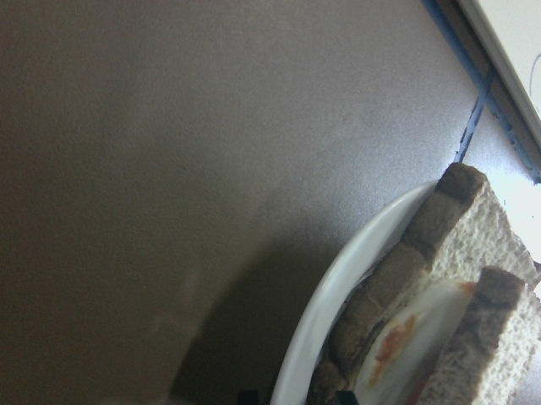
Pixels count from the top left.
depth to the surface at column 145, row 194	5.0 inches
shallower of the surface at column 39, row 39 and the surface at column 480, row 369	the surface at column 39, row 39
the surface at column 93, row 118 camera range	4.5 inches
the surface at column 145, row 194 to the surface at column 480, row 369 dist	4.9 inches
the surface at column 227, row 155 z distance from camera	5.6 inches
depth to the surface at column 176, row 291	5.4 inches
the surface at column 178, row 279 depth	5.4 inches
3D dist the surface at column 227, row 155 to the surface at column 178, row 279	1.9 inches
